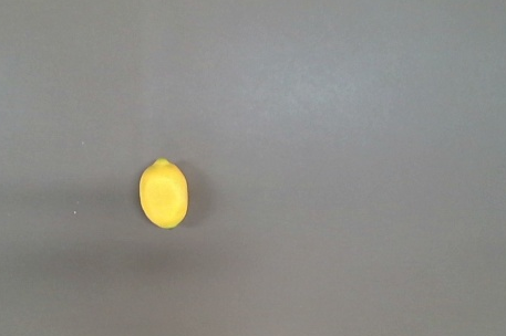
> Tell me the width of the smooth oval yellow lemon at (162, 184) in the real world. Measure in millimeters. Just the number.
60
